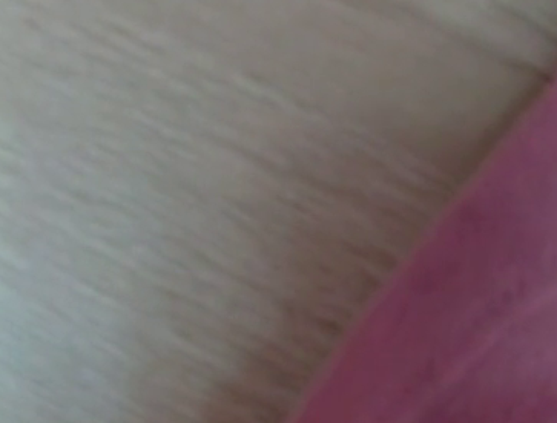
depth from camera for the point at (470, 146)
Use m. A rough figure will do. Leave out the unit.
0.08
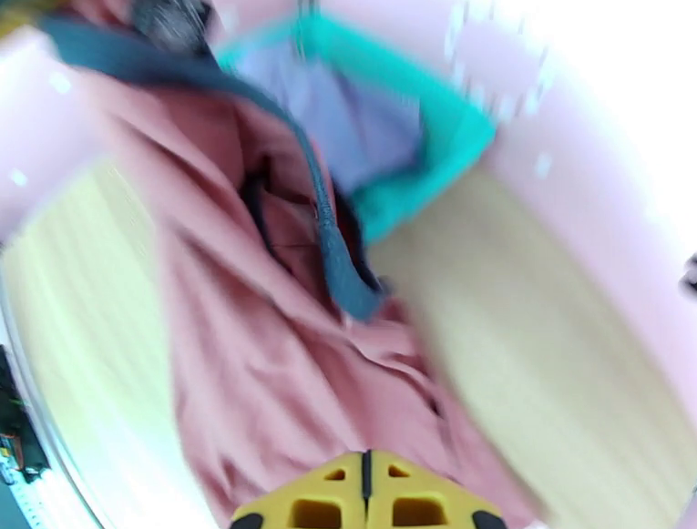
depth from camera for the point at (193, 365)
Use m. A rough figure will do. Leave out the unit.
0.36
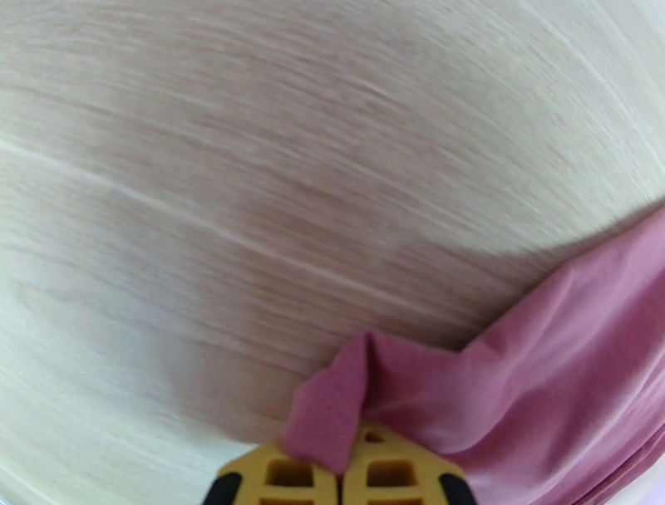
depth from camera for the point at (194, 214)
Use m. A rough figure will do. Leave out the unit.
0.07
